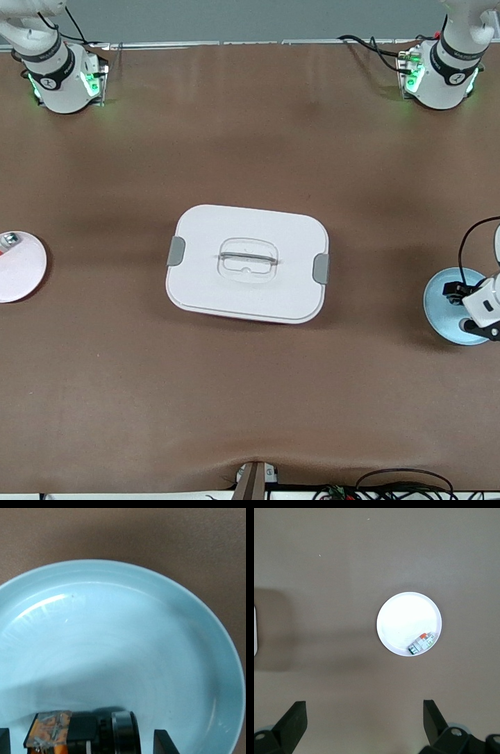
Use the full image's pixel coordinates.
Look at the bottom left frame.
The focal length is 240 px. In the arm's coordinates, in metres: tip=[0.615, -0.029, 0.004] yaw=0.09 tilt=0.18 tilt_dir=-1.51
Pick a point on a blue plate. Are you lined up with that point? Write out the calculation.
Blue plate: pixel (82, 622)
Where the gripper would land: (81, 742)
Error right in the image ≈ 0.002 m
Error up in the image ≈ 0.081 m
Image right, in the arm's axes = (cos(yaw), sin(yaw)) = (cos(0.09), sin(0.09)) = (0.996, 0.090)
Image up, in the arm's axes = (-sin(yaw), cos(yaw)) = (-0.090, 0.996)
Move = error right × image right + error up × image up = 0.002 × (0.996, 0.090) + 0.081 × (-0.090, 0.996) = (-0.005, 0.081) m
Goal = tip + move = (0.615, -0.029) + (-0.005, 0.081) = (0.610, 0.052) m
Distance to move = √((-0.005)² + 0.081²) = 0.081 m
Lined up (within 0.02 m)? 0.081 ≥ 0.02, so no
